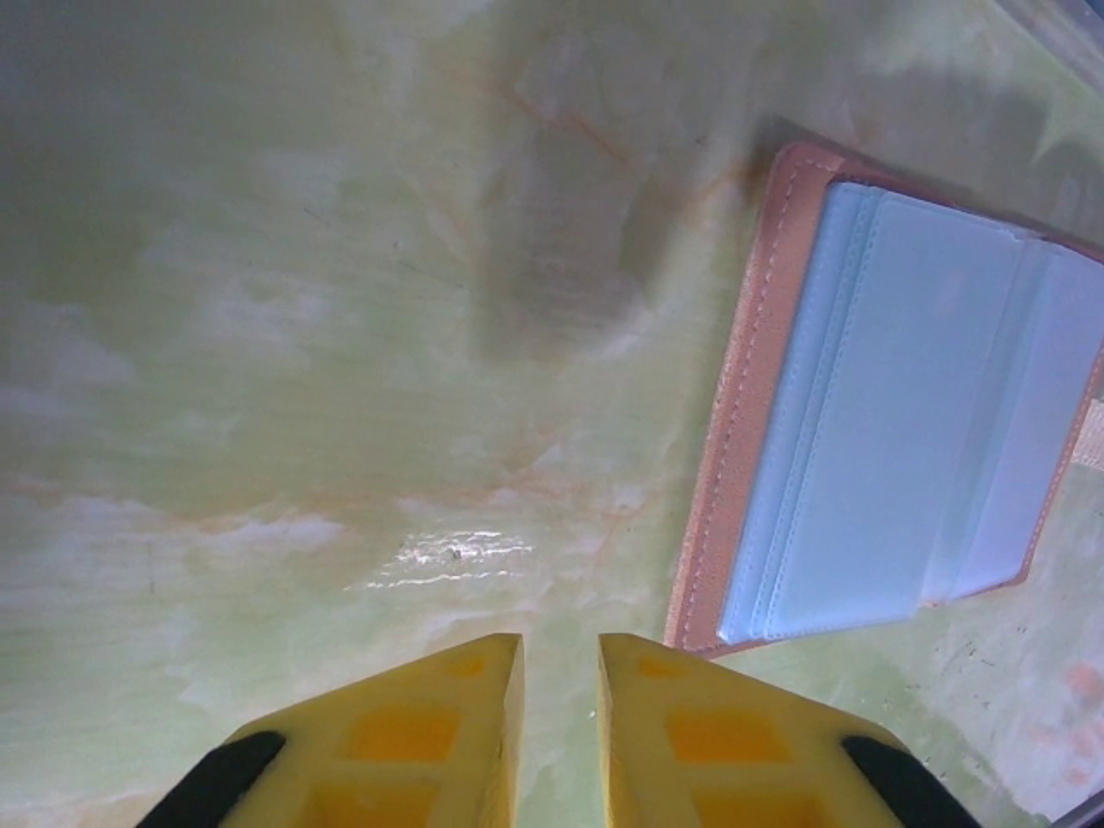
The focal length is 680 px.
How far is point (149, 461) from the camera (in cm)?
8.4
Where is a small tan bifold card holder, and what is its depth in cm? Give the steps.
Position in the image: (777, 573)
Edges: (845, 627), (951, 207)
Apparent size = √((951 - 845)² + (627 - 207)²) = 433 px
Physical size ≈ 9.6 cm
Distance = focal length × physical size / apparent size = 680 × 9.6 / 433 = 15.1 cm
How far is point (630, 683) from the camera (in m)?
0.074
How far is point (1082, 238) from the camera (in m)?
0.193
